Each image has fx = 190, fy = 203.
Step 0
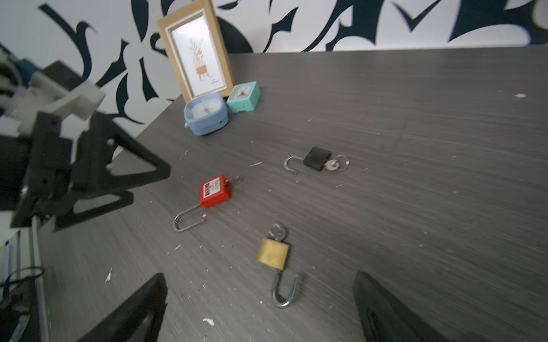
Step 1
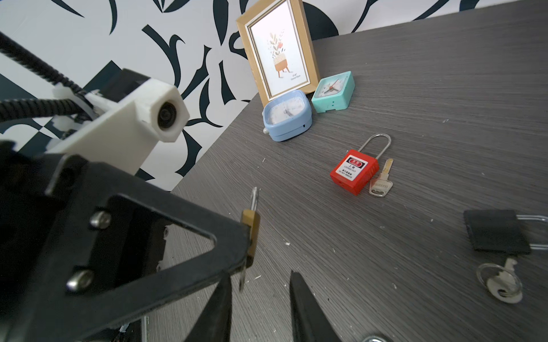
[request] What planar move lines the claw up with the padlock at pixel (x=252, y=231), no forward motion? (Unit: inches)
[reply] 0.2 left; 0.8 up
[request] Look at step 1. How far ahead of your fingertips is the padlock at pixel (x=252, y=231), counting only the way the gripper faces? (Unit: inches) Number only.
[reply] 0.4
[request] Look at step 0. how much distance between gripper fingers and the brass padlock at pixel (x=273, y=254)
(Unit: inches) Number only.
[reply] 5.6
